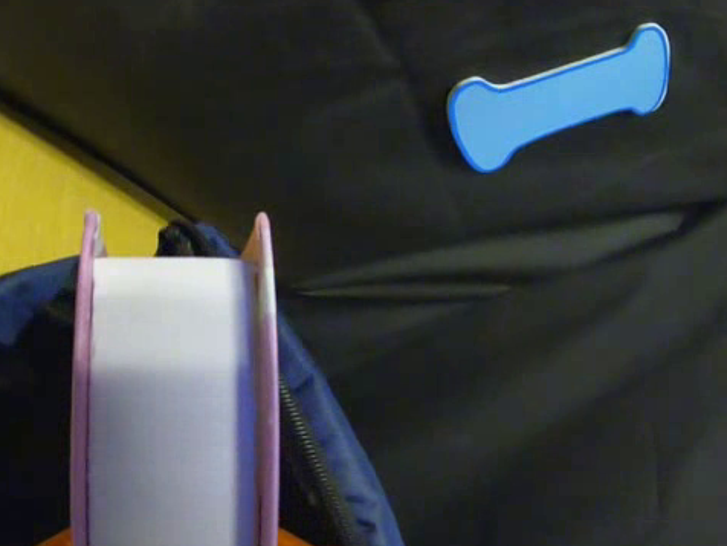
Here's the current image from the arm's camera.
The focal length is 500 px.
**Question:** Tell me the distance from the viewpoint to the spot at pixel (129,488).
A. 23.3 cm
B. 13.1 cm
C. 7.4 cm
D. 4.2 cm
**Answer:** C. 7.4 cm

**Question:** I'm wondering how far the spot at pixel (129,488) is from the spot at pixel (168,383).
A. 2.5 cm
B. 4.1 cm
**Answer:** A. 2.5 cm

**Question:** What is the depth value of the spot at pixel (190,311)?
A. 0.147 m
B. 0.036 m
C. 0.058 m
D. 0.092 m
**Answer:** D. 0.092 m

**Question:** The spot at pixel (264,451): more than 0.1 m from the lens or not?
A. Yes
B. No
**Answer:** B. No

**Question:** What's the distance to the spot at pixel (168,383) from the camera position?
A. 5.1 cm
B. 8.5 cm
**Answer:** B. 8.5 cm

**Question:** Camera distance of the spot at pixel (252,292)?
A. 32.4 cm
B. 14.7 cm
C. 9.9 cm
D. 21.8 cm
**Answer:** C. 9.9 cm

